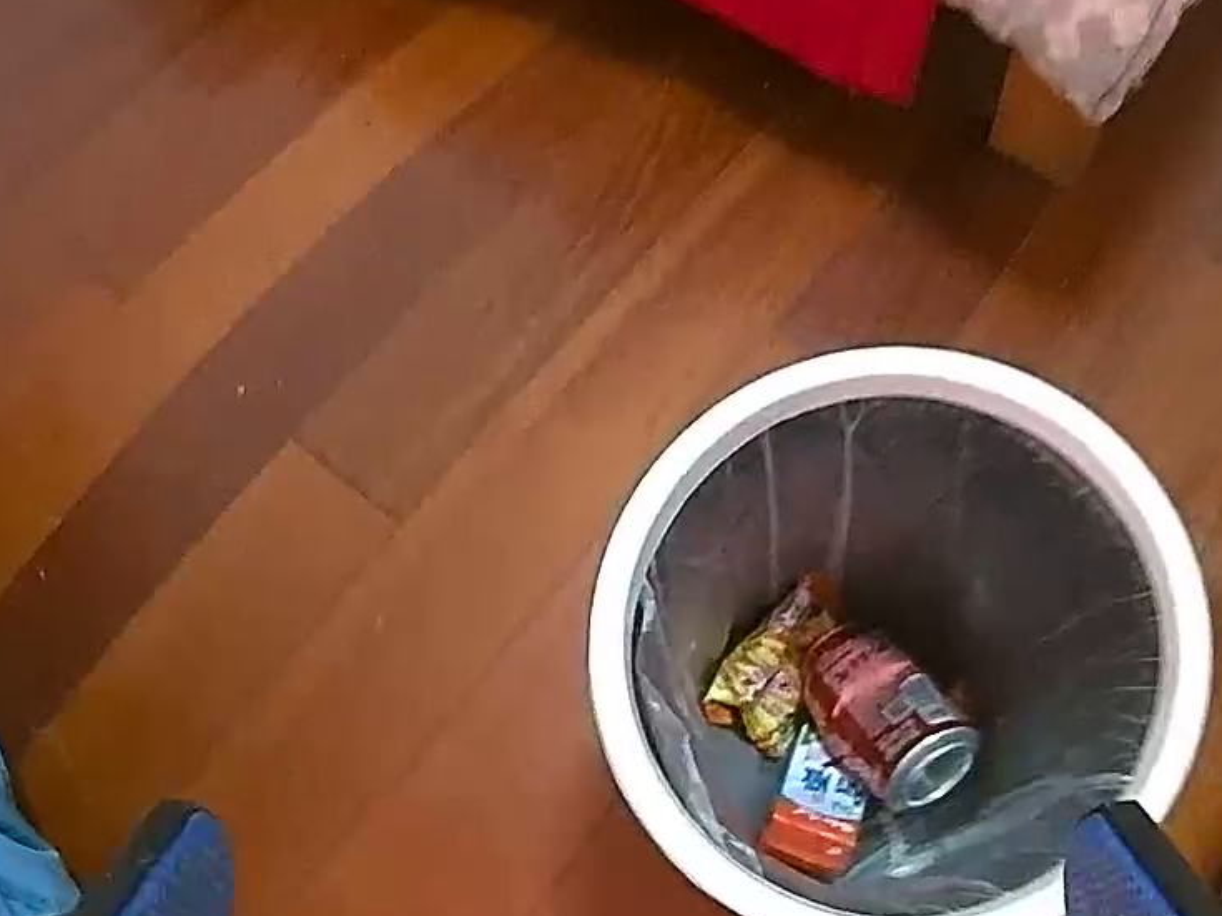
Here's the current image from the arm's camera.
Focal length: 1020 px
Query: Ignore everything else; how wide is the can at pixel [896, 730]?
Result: 6.6 centimeters
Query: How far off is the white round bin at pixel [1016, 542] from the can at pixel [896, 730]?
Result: 12.4 centimeters
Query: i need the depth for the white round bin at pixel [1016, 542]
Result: 45.9 centimeters
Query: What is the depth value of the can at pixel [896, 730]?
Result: 51.7 centimeters
